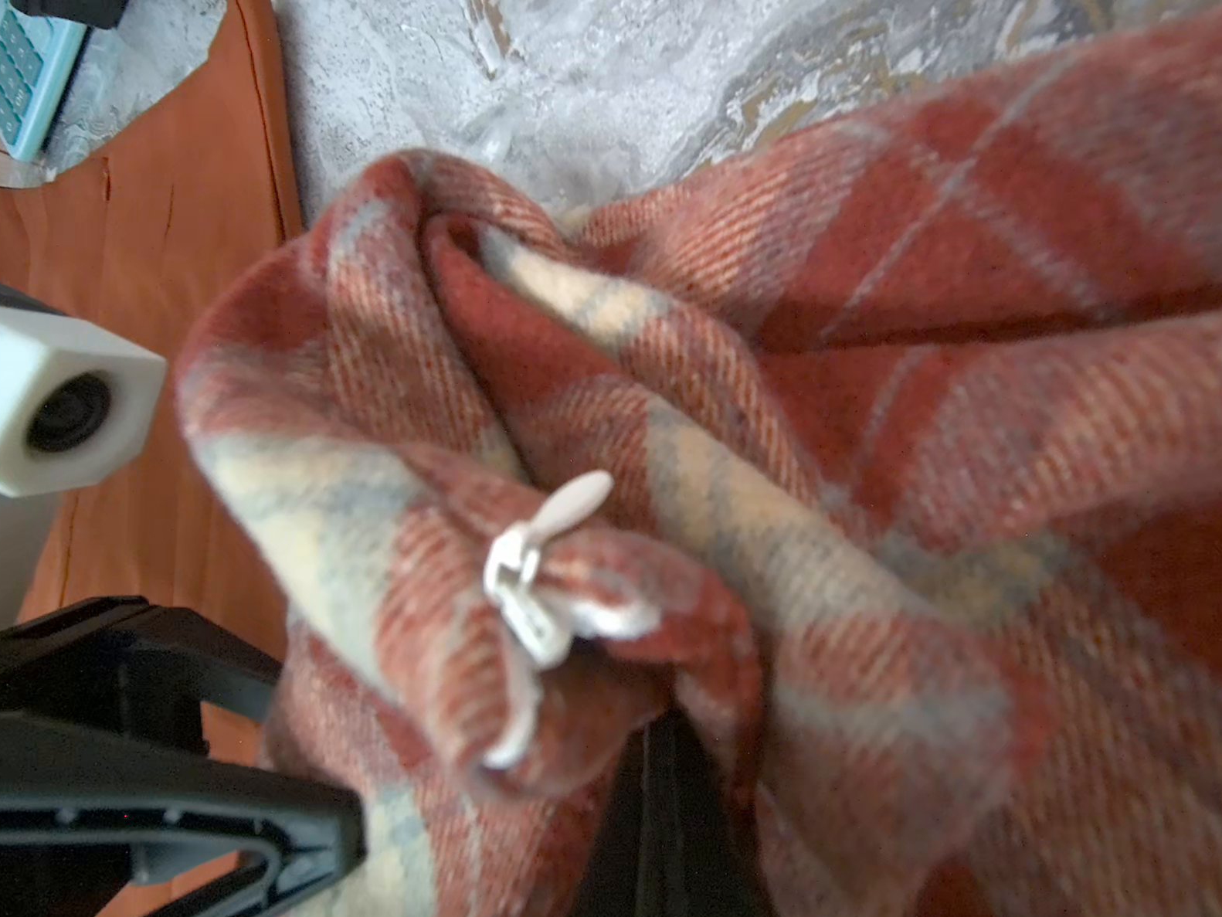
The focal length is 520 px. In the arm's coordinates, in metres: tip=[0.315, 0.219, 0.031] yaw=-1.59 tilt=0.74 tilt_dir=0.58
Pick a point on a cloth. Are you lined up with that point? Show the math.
Cloth: at (129, 242)
Where the gripper would land, going straight down: (672, 754)
Error right in the image ≈ -0.311 m
Error up in the image ≈ 0.171 m
Image right, in the arm's axes = (cos(yaw), sin(yaw)) = (cos(-1.59), sin(-1.59)) = (-0.019, -1.000)
Image up, in the arm's axes = (-sin(yaw), cos(yaw)) = (1.000, -0.019)
Move = error right × image right + error up × image up = -0.311 × (-0.019, -1.000) + 0.171 × (1.000, -0.019) = (0.177, 0.308) m
New position = tip + move = (0.315, 0.219) + (0.177, 0.308) = (0.492, 0.527) m
Length of the move = √(0.177² + 0.308²) = 0.355 m
Lined up (within 0.02 m)? 0.355 ≥ 0.02, so no
